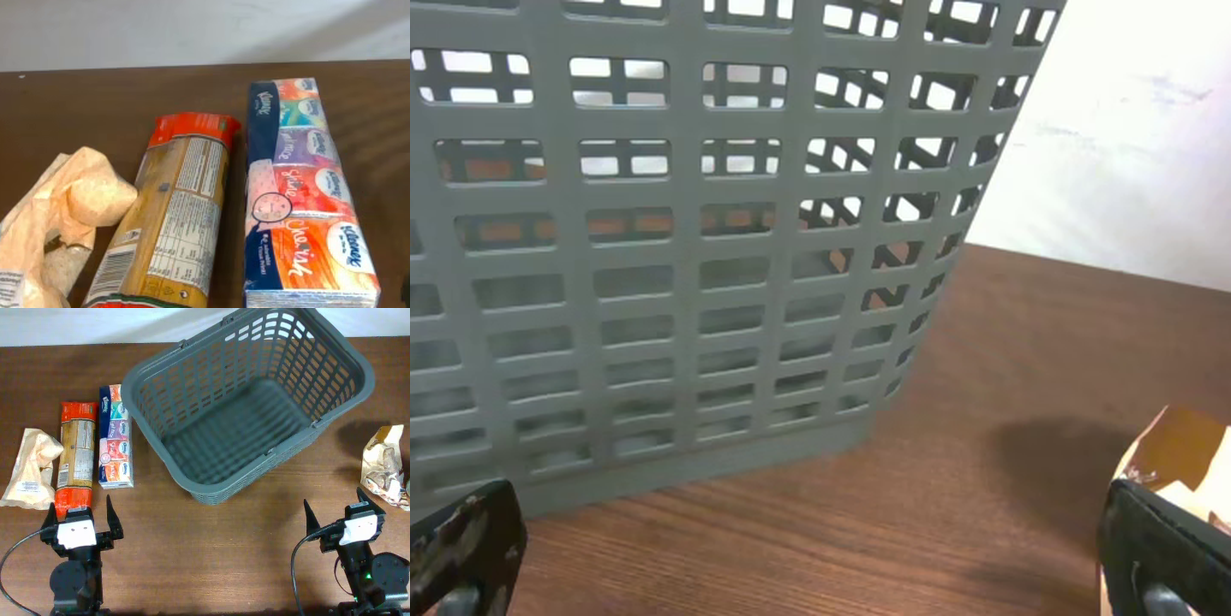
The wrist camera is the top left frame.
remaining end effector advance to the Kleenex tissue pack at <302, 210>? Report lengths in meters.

0.14 meters

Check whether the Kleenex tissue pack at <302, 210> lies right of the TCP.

yes

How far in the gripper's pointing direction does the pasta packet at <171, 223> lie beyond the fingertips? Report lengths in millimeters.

161 millimeters

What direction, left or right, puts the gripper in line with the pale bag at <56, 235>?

left

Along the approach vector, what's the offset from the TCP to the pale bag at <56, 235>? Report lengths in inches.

7 inches

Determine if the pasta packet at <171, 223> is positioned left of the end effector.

yes

